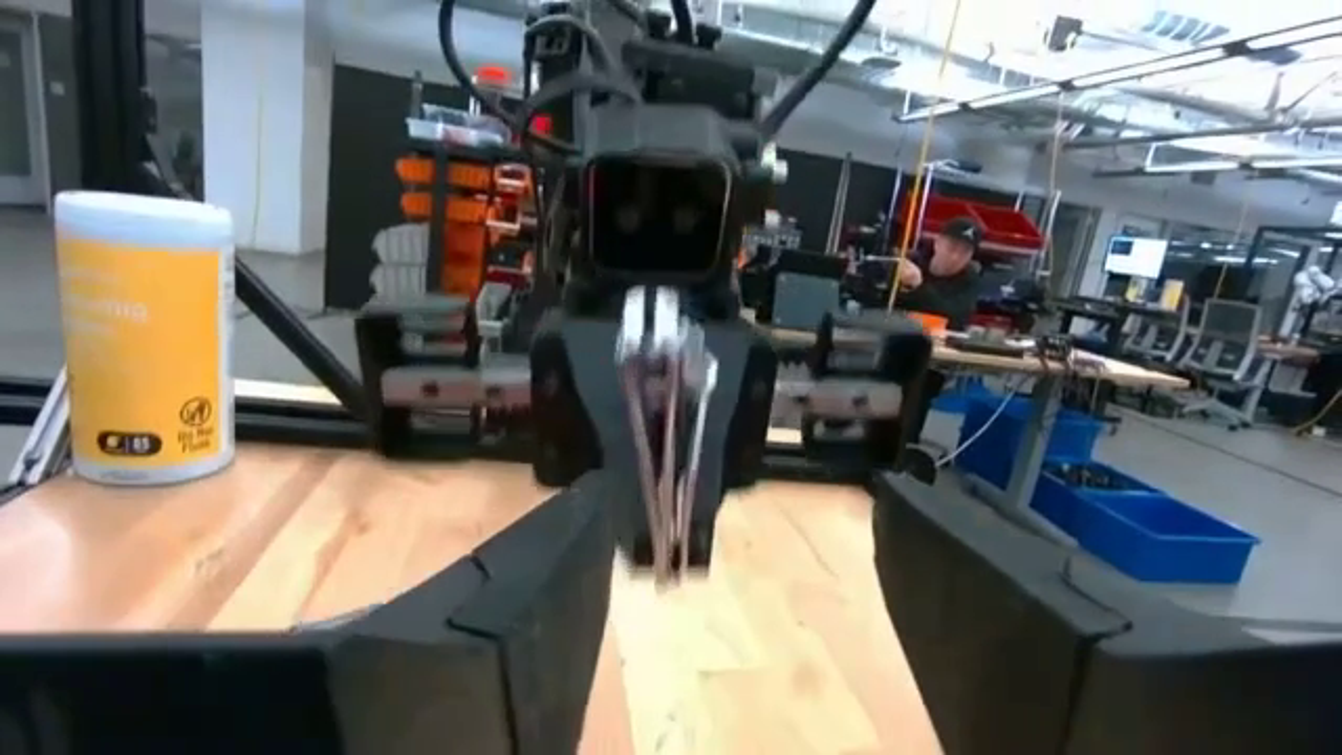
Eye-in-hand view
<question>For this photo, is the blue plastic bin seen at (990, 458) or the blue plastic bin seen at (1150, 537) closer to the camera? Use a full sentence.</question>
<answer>In the comparison between the blue plastic bin seen at (990, 458) and the blue plastic bin seen at (1150, 537), the closer to the camera is the blue plastic bin seen at (1150, 537).</answer>
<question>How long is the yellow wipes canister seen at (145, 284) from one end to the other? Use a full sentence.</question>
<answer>In the real world, the longest dimension of the yellow wipes canister seen at (145, 284) is about 213 mm.</answer>
